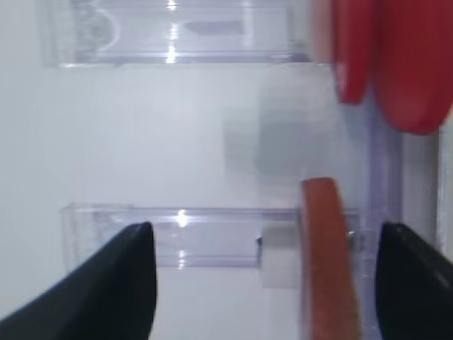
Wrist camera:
Aligning the TCP with the tomato slices at (403,31) requires a shift to the right.
In the gripper's forward direction, the gap from the tips to the tomato slices at (403,31) measures 8.9 centimeters.
